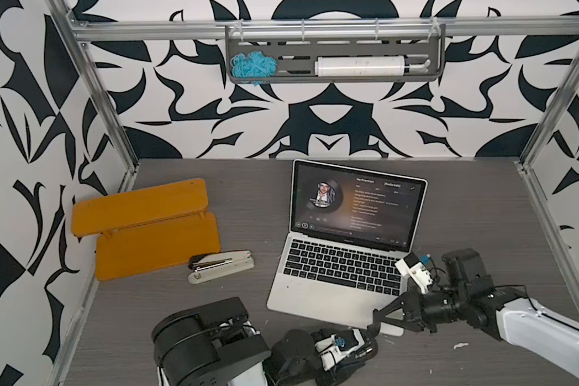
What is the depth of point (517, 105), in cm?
111.9
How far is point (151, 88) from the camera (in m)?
1.072
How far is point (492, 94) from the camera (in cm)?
109.9
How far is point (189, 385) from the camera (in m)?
0.471
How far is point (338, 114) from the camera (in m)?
1.140
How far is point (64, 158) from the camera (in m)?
0.952
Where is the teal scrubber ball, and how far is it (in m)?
(254, 66), 0.920 m
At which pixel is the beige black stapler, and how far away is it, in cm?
(204, 266), 97.8 cm
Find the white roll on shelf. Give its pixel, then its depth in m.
(326, 66), 0.907 m
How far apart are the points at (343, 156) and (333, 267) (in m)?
0.382
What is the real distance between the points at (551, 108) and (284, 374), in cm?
96.2
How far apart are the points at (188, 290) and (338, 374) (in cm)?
39.0
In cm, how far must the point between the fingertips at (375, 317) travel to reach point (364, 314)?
10.5
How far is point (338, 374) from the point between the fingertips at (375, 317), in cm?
12.9
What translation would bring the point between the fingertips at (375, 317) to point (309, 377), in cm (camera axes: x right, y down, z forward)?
-13.0, 10.0, -3.9
